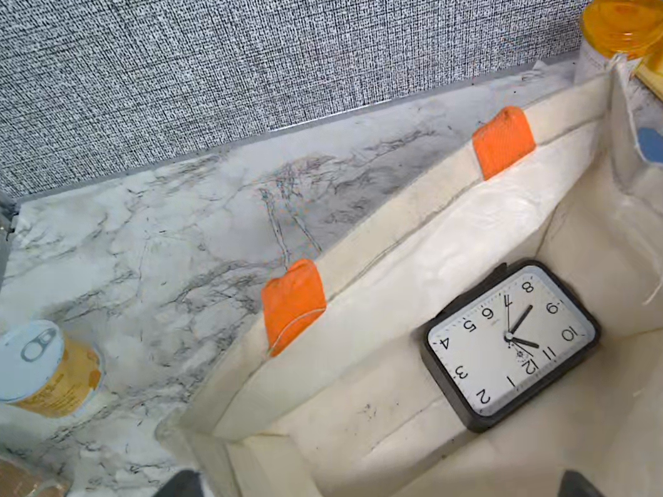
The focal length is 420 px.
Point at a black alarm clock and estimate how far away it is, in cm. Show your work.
Position in the image: (512, 346)
Edge pixels: (440, 388), (570, 292)
Span in pixels = sqrt((570 - 440)^2 + (388 - 292)^2) = 162 px
Actual span ≈ 15.6 cm
Distance = focal length * actual span / span in pixels = 420 * 15.6 / 162 = 40.4 cm
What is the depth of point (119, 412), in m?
0.420
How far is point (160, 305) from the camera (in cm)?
47.4
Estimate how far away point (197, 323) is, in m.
0.459
